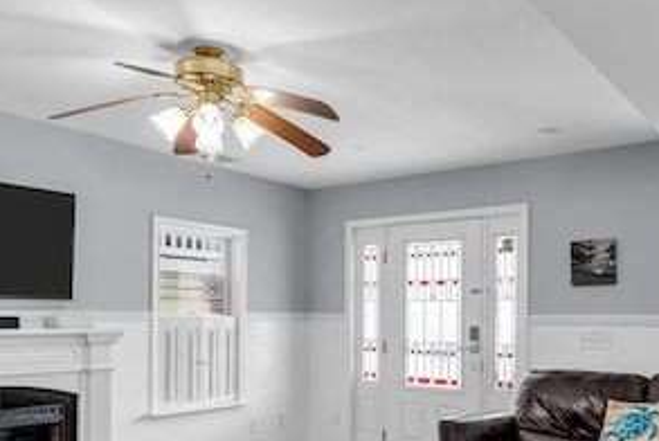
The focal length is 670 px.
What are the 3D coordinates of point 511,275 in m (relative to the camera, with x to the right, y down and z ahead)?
(1.40, 0.42, 5.01)

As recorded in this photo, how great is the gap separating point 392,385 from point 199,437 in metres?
1.59

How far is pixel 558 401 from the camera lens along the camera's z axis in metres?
4.03

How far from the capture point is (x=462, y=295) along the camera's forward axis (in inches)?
206

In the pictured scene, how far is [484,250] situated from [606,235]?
0.97m

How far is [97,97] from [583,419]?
3.39m

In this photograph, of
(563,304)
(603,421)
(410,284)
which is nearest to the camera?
(603,421)

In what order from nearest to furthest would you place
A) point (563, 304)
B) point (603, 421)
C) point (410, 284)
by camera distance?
point (603, 421) < point (563, 304) < point (410, 284)

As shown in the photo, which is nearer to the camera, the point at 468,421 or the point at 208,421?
the point at 468,421

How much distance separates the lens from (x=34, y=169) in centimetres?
454

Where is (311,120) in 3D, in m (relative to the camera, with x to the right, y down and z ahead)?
(-0.08, -0.59, 4.27)

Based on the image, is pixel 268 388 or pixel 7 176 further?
pixel 268 388

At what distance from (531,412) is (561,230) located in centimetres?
140

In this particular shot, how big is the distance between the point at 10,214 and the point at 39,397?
107cm

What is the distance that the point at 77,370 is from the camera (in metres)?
4.25

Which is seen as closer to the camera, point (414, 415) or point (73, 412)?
point (73, 412)

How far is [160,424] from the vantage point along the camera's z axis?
16.3ft

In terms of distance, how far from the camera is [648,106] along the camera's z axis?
282 cm

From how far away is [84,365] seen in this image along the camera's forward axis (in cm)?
427

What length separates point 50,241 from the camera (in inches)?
175

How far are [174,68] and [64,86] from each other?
36.1 inches

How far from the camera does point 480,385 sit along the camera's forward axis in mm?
5018

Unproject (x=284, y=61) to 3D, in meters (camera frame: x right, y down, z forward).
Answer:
(-0.18, -0.72, 3.33)
